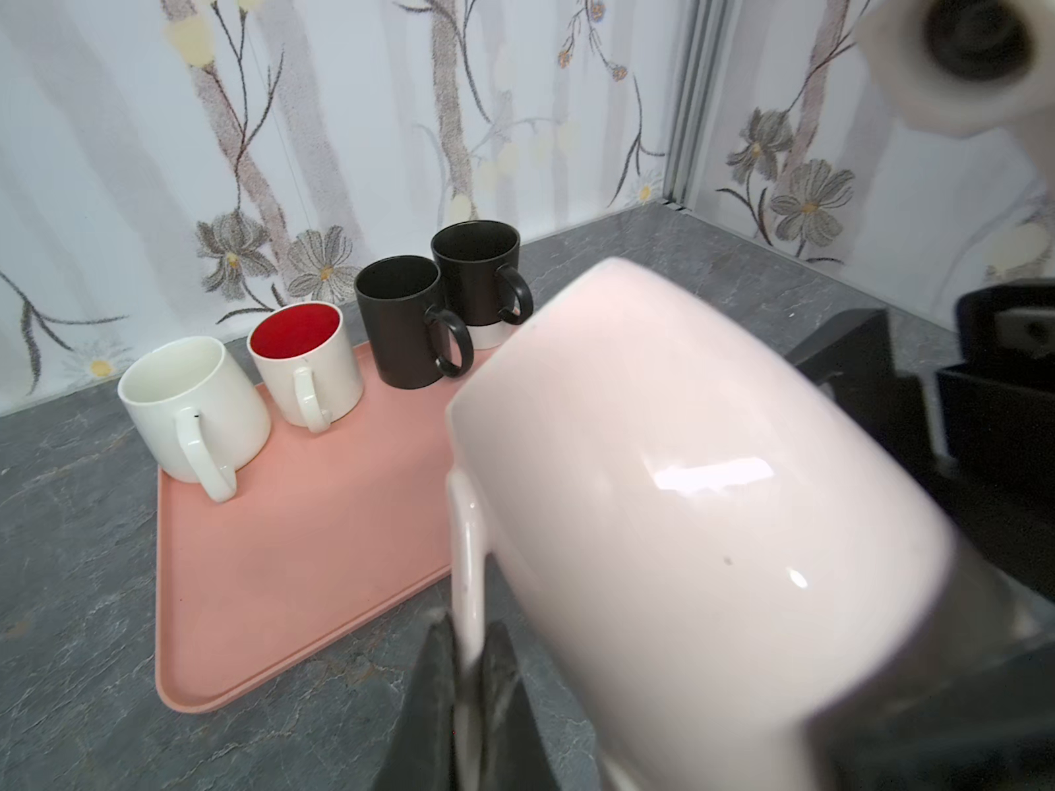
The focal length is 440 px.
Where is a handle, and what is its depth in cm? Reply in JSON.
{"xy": [214, 476], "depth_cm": 32.8}
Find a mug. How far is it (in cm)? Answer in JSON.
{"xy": [192, 402], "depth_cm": 33.1}
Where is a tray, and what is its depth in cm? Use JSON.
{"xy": [280, 567], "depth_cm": 32.0}
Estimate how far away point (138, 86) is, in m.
0.427
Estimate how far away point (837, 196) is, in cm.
56.4
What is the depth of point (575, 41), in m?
0.585
